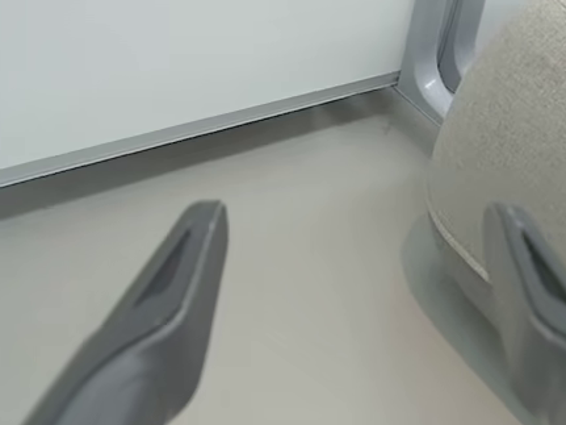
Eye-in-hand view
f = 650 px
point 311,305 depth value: 61.8 centimeters.
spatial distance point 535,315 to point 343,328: 53.1 centimeters.
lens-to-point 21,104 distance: 56.8 centimeters.
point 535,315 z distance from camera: 8.1 centimeters.
